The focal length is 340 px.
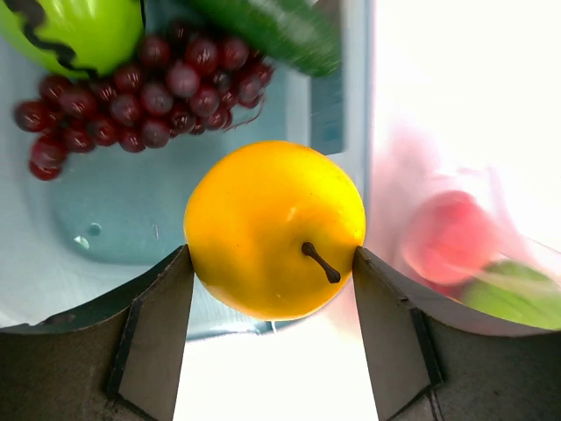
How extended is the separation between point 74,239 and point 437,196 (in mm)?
284

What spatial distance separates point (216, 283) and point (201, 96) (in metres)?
0.144

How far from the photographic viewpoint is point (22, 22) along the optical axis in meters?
0.174

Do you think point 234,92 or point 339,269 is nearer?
point 339,269

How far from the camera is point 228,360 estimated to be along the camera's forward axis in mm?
308

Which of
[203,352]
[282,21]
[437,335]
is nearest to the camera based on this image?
[437,335]

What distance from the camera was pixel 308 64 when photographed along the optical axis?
237 millimetres

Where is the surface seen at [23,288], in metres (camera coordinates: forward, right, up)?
(0.247, -0.189, -0.054)

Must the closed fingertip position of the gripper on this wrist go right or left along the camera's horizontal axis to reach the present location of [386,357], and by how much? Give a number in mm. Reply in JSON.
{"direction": "right", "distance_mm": 34}

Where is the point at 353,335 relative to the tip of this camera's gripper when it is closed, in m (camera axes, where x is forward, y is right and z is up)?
(0.207, 0.077, -0.108)

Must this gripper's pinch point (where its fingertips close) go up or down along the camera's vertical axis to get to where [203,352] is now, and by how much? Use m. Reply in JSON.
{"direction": "down", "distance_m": 0.102}

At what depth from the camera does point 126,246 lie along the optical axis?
0.886 ft

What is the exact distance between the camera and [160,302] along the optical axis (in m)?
0.100

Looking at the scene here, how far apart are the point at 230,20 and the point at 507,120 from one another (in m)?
0.373

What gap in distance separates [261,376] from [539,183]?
42.9cm

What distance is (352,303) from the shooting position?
353 mm

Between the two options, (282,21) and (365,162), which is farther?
(365,162)

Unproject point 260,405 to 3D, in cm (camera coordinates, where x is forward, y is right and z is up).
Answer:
(32.3, -2.0, -18.3)

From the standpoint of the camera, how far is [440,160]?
1.254 feet

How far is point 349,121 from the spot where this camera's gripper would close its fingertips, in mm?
141

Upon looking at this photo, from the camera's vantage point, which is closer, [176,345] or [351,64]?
[176,345]

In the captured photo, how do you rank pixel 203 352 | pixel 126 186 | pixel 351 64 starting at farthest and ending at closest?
pixel 203 352, pixel 126 186, pixel 351 64

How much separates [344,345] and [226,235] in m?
0.278

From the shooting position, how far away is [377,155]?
1.152ft

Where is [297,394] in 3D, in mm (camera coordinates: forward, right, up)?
(336, 16, -179)

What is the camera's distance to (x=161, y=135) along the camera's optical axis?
225mm

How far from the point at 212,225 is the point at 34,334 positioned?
76mm
